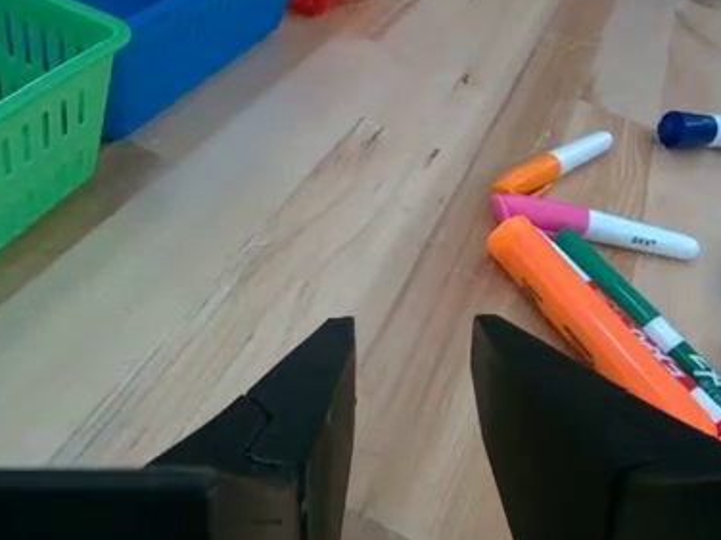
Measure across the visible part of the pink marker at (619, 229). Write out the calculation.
True size: about 8.7 cm
Edge pixels: (493, 206), (699, 244)
Size in pixels = sqrt((699 - 493)^2 + (244 - 206)^2) = 209 px
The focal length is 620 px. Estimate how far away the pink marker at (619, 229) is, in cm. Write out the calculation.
Depth = focal length * true size / size in pixels = 620 * 8.7 / 209 = 25.8 cm
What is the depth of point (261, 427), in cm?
6.6
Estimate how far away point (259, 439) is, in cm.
6.4
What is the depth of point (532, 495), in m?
0.080
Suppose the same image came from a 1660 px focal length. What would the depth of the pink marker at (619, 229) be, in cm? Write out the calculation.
Depth = focal length * true size / size in pixels = 1660 * 8.7 / 209 = 69.1 cm
